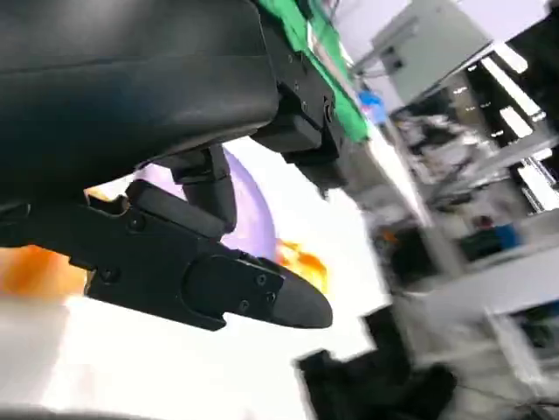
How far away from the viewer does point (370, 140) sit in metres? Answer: Looks like 1.180 m.
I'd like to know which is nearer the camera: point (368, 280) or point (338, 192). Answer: Point (368, 280) sits closer.
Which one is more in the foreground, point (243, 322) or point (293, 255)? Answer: Point (243, 322), by the look of it.
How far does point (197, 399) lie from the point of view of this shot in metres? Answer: Close to 0.287 m.
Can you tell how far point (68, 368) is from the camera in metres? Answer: Maybe 0.222 m.
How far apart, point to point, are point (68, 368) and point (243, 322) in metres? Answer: They're about 0.184 m apart.
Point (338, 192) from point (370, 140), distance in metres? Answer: Looks like 0.363 m.
